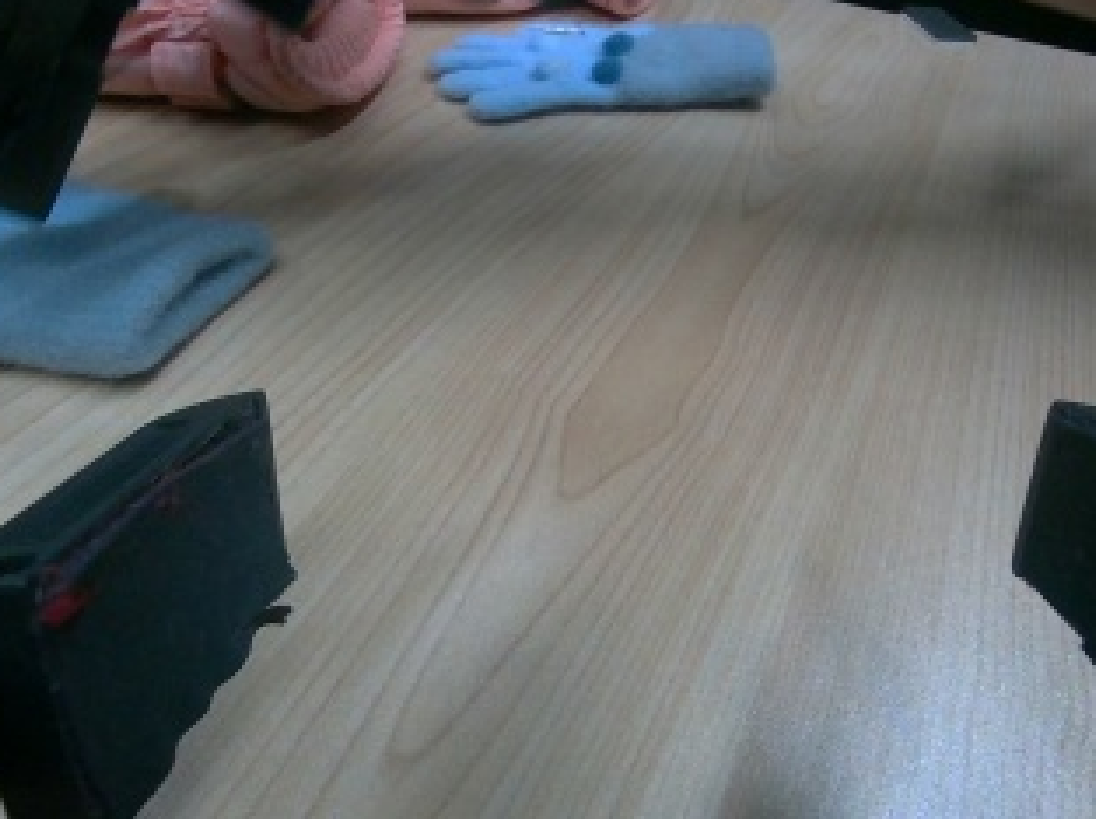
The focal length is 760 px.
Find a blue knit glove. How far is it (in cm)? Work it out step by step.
Location: (555, 68)
Edges: (439, 77), (771, 53)
Size in the image = √((771 - 439)² + (77 - 53)²) = 333 px
True size ≈ 12.8 cm
Distance = focal length × true size / size in the image = 760 × 12.8 / 333 = 29.2 cm
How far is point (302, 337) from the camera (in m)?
0.185
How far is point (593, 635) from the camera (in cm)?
13.4
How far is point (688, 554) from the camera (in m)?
0.147
